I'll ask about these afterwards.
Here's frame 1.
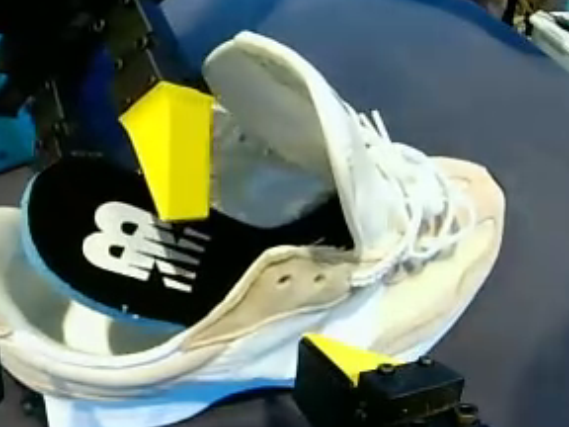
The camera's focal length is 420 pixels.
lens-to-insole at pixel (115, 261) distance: 11.8 centimeters
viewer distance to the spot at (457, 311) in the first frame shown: 20.5 centimeters
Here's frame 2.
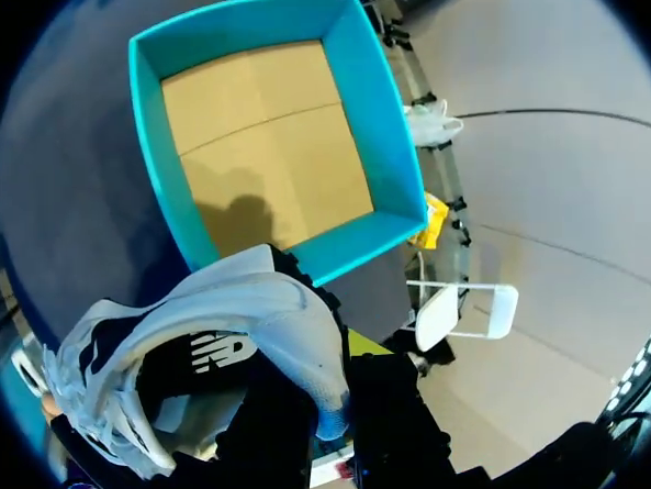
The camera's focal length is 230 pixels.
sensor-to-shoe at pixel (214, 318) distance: 8.3 centimeters
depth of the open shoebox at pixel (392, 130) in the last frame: 28.1 centimeters
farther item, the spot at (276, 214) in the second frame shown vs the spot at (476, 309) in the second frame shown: The spot at (476, 309) in the second frame shown
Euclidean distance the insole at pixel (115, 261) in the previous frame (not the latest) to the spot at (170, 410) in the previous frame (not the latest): 10.2 centimeters
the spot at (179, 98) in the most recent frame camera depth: 25.1 centimeters
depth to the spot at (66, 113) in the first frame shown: 13.9 centimeters
